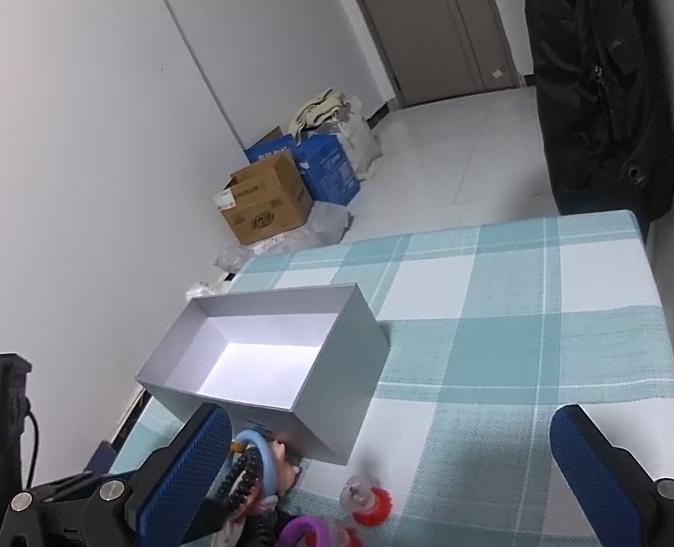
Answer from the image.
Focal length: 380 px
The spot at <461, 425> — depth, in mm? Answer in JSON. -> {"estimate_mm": 196}
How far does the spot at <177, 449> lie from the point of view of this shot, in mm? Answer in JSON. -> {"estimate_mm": 79}
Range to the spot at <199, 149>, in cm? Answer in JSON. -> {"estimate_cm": 126.1}
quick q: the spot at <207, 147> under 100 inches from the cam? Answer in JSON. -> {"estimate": true}
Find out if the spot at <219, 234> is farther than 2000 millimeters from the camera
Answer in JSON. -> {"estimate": false}
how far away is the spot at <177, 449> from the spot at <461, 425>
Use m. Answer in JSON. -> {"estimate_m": 0.166}
